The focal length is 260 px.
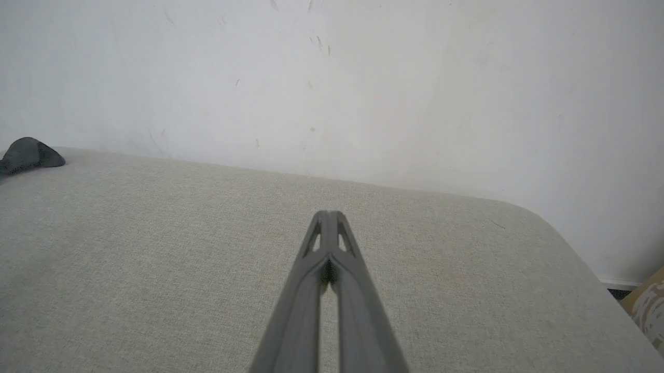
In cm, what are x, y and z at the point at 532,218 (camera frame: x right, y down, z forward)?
(34.5, 5.7, 42.5)

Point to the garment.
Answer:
(28, 154)

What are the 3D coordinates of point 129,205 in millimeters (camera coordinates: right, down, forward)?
(-262, 27, 330)

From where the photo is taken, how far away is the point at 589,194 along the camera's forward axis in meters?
0.534

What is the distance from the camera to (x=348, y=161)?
568mm

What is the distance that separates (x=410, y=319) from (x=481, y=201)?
0.305 meters

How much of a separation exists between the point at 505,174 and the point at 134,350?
2.122 ft

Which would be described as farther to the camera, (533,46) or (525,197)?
(525,197)

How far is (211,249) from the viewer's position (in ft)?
0.916

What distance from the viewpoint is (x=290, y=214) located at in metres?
0.345

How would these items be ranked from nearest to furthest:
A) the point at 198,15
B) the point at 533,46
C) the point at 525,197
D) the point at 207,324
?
the point at 207,324
the point at 533,46
the point at 198,15
the point at 525,197

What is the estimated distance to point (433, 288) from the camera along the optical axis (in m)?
0.267

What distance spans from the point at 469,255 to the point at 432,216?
8.0 centimetres

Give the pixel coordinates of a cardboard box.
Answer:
(648,305)

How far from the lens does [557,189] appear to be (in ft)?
1.768

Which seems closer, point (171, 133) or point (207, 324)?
point (207, 324)

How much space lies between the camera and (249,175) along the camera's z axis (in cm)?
43.8

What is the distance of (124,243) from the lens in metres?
0.274

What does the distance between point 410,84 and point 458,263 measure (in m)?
0.321
